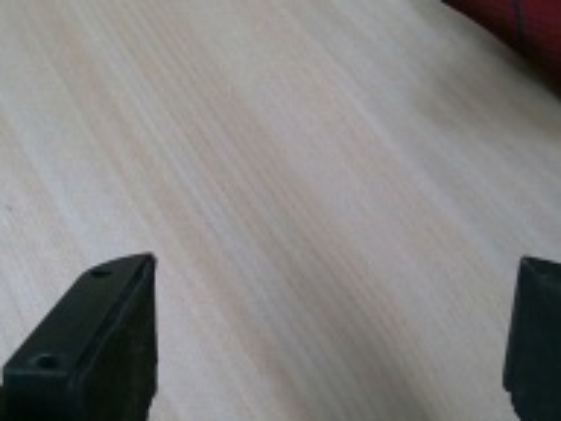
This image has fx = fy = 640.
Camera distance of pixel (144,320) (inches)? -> approximately 3.7 inches
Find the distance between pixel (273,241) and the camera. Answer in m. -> approximately 0.160 meters
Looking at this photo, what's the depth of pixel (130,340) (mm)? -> approximately 86 millimeters
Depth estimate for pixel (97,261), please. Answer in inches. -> approximately 6.5 inches
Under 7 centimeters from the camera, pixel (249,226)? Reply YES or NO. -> NO
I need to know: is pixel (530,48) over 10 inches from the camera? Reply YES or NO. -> NO
